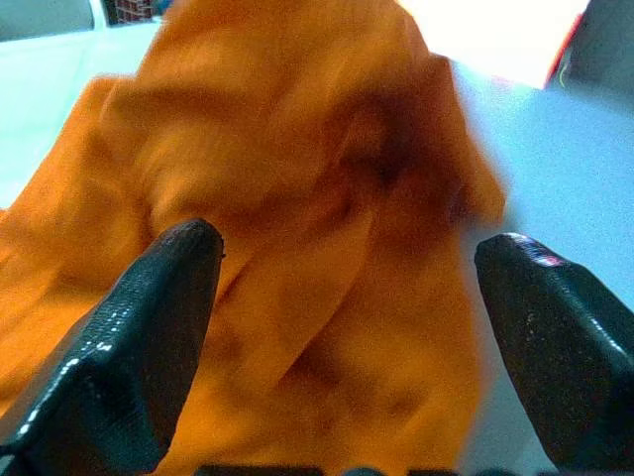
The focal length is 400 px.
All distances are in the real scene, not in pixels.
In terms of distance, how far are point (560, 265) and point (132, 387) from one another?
77mm

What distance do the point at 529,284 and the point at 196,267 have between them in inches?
2.61

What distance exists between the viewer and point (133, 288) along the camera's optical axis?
2.69 inches

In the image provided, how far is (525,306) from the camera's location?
0.080m

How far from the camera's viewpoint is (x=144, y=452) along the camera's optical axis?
68mm

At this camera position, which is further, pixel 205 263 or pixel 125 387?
pixel 205 263

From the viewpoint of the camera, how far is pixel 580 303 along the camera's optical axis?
0.218 ft

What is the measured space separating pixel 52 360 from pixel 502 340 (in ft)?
0.287

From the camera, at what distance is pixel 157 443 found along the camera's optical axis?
69 mm

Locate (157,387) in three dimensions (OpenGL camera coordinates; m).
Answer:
(-0.026, -0.025, -0.066)

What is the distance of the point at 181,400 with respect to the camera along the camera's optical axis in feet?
0.257

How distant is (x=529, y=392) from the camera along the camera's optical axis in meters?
0.079

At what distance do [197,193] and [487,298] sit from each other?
8.3 cm

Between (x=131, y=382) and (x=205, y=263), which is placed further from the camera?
(x=205, y=263)

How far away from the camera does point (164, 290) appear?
0.227ft

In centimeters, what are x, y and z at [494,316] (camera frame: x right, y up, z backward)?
(4.3, -2.0, -9.6)

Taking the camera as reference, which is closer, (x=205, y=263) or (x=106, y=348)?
(x=106, y=348)

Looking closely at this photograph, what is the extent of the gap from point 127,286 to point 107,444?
25 millimetres

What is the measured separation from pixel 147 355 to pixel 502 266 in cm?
7.4

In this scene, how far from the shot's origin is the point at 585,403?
2.46 inches

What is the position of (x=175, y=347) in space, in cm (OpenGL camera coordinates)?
(-2.6, -2.0, -7.3)
